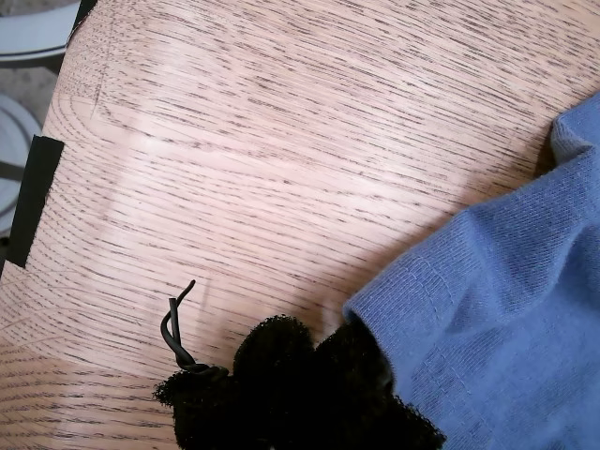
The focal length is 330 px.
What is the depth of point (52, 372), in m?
0.081
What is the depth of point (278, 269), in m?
0.088
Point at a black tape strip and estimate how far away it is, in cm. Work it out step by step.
Pixel: (34, 196)
Edges: (11, 262), (50, 138)
Size in pixels = √((50 - 11)² + (262 - 138)²) = 130 px
Physical size ≈ 3.2 cm
Depth = focal length × physical size / size in pixels = 330 × 3.2 / 130 = 8.1 cm
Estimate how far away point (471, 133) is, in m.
0.095
